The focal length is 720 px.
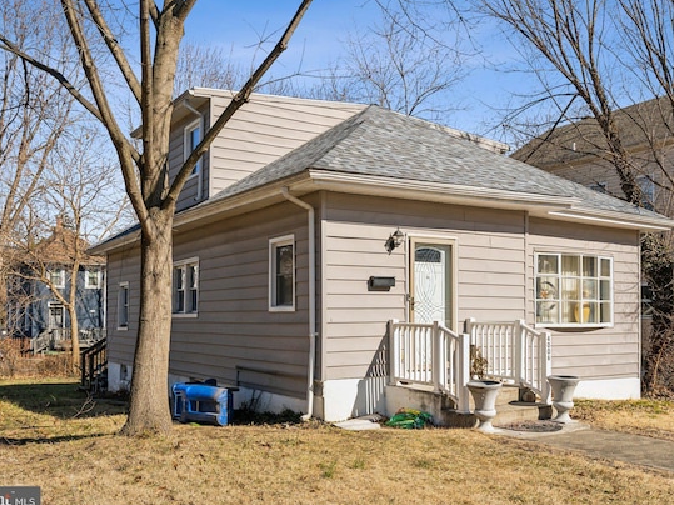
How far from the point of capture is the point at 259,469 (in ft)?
21.5

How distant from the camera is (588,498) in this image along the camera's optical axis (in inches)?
226

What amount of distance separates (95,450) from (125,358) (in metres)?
10.3

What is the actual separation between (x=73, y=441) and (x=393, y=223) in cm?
496

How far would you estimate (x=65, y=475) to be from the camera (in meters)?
6.28

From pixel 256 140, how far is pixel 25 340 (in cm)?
1786

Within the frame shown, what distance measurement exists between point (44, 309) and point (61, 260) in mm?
8593

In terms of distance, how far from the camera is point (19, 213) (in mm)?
25387

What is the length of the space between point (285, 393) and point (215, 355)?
9.07 ft

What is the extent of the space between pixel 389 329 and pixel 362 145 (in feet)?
9.43

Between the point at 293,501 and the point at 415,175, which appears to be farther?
the point at 415,175

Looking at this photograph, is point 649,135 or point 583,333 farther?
point 649,135

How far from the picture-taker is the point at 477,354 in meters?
10.1

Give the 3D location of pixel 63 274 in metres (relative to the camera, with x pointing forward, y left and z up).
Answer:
(39.97, 15.12, -1.21)

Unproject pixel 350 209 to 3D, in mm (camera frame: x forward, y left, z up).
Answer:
(9768, -188, 589)

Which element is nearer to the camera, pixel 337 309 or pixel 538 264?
pixel 337 309

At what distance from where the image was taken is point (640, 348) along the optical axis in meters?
13.6

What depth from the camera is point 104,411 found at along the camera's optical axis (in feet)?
42.0

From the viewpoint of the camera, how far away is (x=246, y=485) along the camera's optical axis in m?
6.02

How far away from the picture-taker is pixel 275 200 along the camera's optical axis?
1056 cm

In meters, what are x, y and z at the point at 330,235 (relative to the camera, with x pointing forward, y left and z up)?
(9.57, 0.08, 0.23)

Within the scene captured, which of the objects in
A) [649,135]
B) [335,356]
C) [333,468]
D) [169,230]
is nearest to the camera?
[333,468]

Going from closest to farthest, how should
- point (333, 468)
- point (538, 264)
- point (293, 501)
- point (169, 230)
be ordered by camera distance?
1. point (293, 501)
2. point (333, 468)
3. point (169, 230)
4. point (538, 264)
